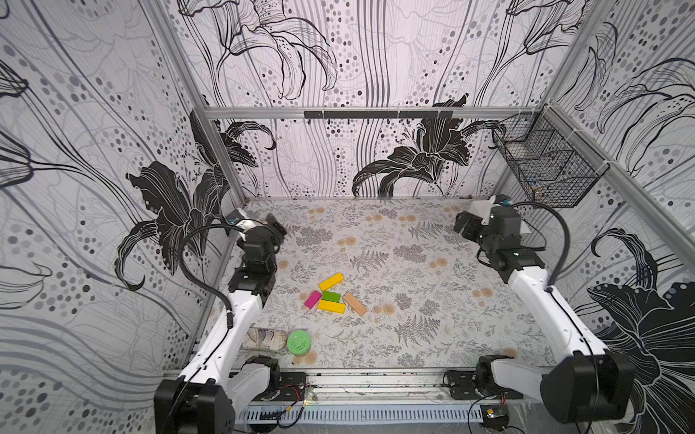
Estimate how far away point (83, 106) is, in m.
0.535
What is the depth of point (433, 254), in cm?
104.0
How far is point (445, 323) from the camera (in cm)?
86.9
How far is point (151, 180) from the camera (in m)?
0.714
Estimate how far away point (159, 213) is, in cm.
74.9
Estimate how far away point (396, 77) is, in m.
0.869
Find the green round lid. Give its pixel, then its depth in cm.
(298, 342), 79.1 cm
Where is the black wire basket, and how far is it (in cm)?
(549, 160), 90.8 cm
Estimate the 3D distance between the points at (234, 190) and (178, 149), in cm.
37.8
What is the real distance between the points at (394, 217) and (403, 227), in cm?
6.8
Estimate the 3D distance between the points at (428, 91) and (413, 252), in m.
0.585
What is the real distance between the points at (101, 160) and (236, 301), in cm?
43.2
